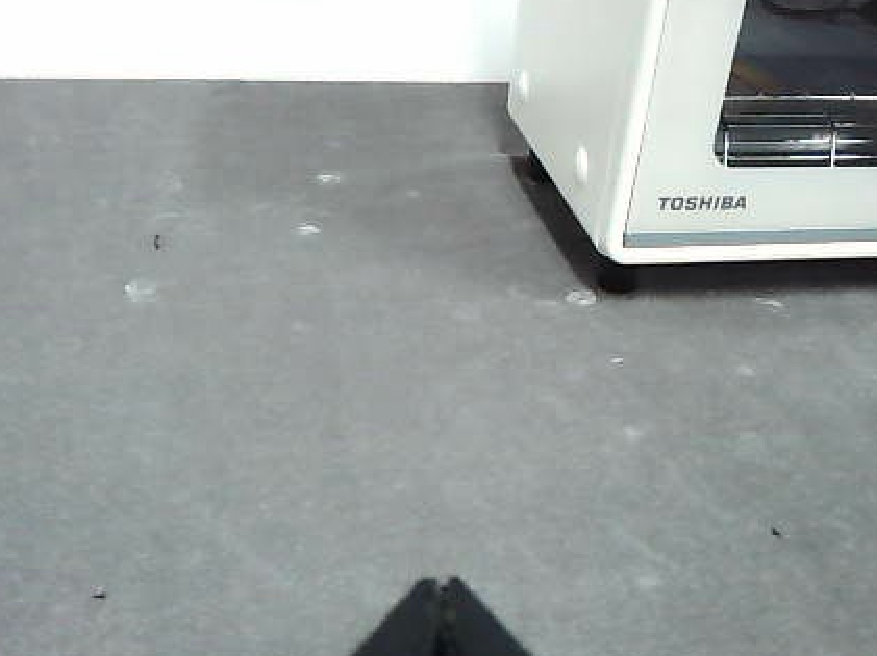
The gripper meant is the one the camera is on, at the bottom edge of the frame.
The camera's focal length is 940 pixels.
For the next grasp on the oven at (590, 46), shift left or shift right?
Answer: right
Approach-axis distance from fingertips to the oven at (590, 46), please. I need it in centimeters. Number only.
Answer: 36.3
